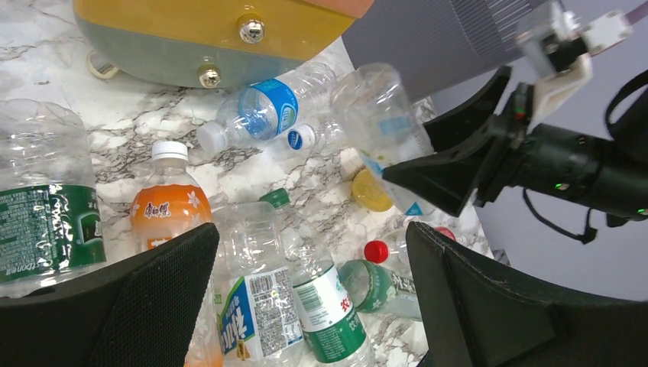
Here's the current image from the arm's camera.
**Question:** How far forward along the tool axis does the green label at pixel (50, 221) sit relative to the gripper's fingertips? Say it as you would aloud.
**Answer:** thirty-six millimetres

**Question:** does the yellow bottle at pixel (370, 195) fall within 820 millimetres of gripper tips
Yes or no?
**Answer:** yes

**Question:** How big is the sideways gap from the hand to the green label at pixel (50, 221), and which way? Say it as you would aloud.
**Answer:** one hundred sixty-six millimetres to the left

